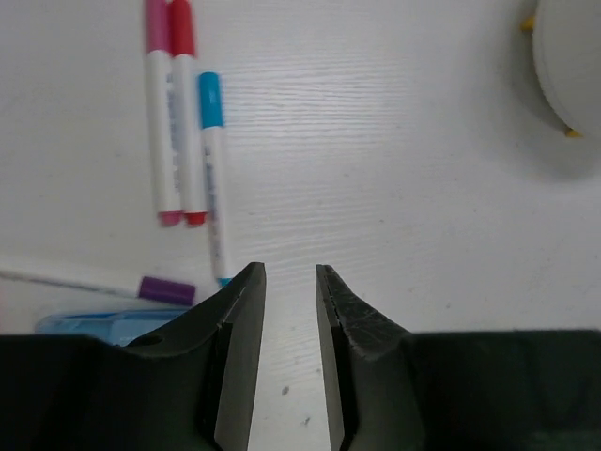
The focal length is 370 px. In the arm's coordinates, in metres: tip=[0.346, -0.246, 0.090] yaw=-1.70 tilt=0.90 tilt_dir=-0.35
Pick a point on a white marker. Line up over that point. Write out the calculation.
White marker: at (213, 132)
Going straight down, the gripper lands at: (259, 255)
Gap right in the picture ≈ -0.027 m
Gap up in the picture ≈ 0.070 m
Picture right, in the arm's axes = (cos(yaw), sin(yaw)) = (cos(-1.70), sin(-1.70)) = (-0.129, -0.992)
Picture up, in the arm's axes = (-sin(yaw), cos(yaw)) = (0.992, -0.129)
Move = gap right × picture right + gap up × picture up = -0.027 × (-0.129, -0.992) + 0.070 × (0.992, -0.129) = (0.073, 0.018) m
New position = tip + move = (0.346, -0.246) + (0.073, 0.018) = (0.419, -0.228) m
Length of the move = √(0.073² + 0.018²) = 0.075 m
Lined up already (within 0.02 m)? 0.075 ≥ 0.02, so no
